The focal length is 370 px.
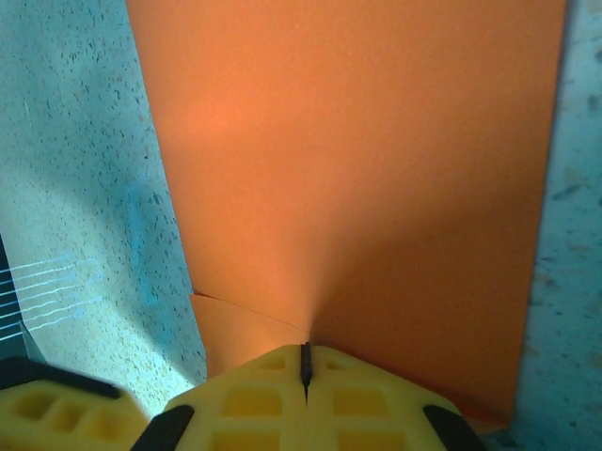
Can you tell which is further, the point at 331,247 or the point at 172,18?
the point at 172,18

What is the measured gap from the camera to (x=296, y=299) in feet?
0.32

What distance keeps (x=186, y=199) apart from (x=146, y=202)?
3.3cm

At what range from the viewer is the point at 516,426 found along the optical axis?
0.205ft

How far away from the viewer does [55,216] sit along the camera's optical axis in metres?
0.27

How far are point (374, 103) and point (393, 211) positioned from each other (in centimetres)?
2.0

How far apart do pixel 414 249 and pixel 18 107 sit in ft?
1.07

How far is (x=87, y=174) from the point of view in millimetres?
193

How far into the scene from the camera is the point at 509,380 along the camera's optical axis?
0.202 ft

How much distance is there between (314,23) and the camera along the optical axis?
7.3cm

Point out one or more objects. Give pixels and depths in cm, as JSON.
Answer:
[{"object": "sheet", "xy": [348, 169], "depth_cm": 7.5}]

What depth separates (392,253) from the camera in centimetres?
7.3

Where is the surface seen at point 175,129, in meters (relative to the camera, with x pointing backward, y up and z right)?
(-0.119, 0.033, -0.041)

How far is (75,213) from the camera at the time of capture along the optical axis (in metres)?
0.23

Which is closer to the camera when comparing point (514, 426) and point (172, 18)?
point (514, 426)

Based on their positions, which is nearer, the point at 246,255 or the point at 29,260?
the point at 246,255

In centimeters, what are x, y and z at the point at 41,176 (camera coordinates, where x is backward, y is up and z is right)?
(-26.8, 3.9, -19.2)

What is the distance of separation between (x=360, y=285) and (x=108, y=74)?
13.6 centimetres
